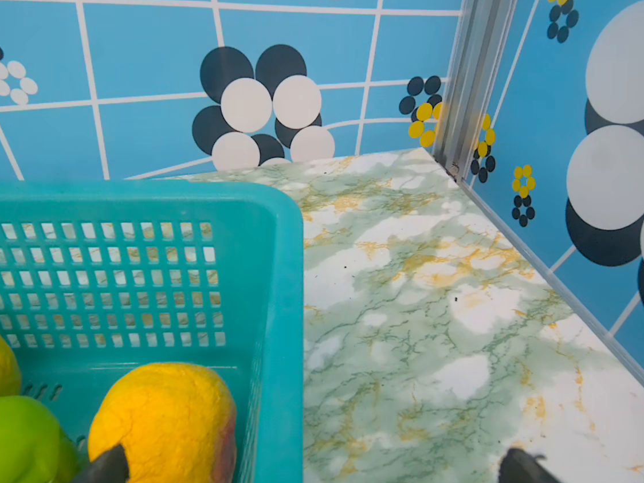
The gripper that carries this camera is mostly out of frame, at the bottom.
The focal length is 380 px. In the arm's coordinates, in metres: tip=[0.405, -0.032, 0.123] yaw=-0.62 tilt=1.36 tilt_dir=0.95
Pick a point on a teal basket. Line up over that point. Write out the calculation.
Teal basket: at (117, 278)
Going straight down, the gripper lands at: (306, 476)
Offset right in the image ≈ -0.096 m
Offset up in the image ≈ 0.102 m
Image right, in the arm's axes = (cos(yaw), sin(yaw)) = (cos(-0.62), sin(-0.62)) = (0.814, -0.581)
Image up, in the arm's axes = (-sin(yaw), cos(yaw)) = (0.581, 0.814)
Move = offset right * image right + offset up * image up = -0.096 * (0.814, -0.581) + 0.102 * (0.581, 0.814) = (-0.019, 0.139) m
New position = tip + move = (0.405, -0.032) + (-0.019, 0.139) = (0.386, 0.107) m
Length of the move = sqrt((-0.019)^2 + 0.139^2) = 0.140 m
Already lined up (within 0.02 m)? 0.140 >= 0.02, so no
